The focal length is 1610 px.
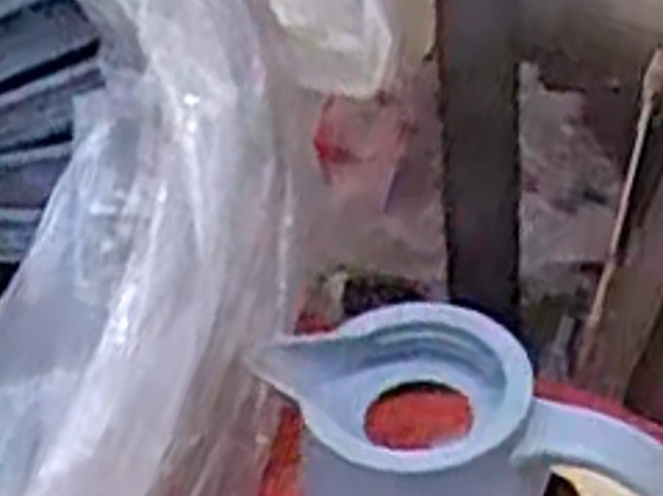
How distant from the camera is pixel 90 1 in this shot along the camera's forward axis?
0.635 meters

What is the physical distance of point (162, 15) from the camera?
0.590 m

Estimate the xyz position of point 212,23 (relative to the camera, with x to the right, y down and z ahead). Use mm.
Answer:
(-44, -83, 598)

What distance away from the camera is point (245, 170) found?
596 mm

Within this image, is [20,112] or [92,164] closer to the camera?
[92,164]

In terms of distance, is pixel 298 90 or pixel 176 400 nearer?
pixel 176 400

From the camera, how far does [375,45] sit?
1232 mm

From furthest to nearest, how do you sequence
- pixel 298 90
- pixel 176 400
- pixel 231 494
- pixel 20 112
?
pixel 298 90, pixel 20 112, pixel 231 494, pixel 176 400

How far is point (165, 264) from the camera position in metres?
0.565

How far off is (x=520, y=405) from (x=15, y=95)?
10.47 inches

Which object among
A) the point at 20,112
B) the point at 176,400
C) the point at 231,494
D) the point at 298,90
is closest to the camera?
the point at 176,400

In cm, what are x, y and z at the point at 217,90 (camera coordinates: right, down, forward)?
(-4.1, -5.7, 58.2)

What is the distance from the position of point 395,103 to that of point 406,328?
65.0 centimetres

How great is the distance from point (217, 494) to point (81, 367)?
0.090m

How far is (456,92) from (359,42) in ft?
1.722

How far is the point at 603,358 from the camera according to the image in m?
1.279

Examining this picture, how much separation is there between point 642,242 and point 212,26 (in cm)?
72.7

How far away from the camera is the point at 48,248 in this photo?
1.992ft

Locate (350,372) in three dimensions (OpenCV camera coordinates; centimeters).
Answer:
(0.7, 4.8, 61.7)

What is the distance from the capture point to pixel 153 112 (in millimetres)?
592

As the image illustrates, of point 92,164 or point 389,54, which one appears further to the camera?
point 389,54

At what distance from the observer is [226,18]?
23.95 inches

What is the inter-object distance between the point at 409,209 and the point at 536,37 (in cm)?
24.9
